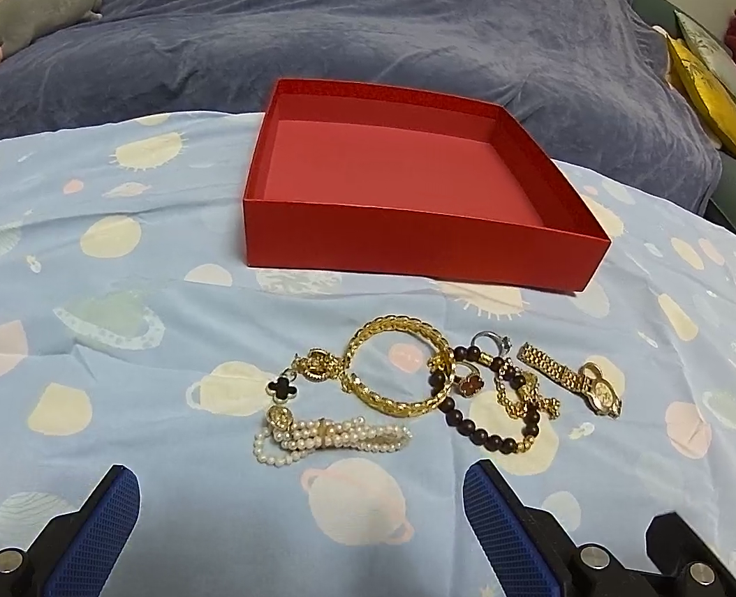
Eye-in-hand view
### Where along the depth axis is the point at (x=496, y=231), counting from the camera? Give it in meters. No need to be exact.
0.25 m

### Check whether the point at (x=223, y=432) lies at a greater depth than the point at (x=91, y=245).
no

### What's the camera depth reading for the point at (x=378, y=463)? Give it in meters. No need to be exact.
0.18 m

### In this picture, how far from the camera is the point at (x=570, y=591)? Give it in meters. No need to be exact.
0.06 m

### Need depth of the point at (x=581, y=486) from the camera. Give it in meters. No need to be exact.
0.19 m

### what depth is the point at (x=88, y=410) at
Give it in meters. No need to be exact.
0.17 m

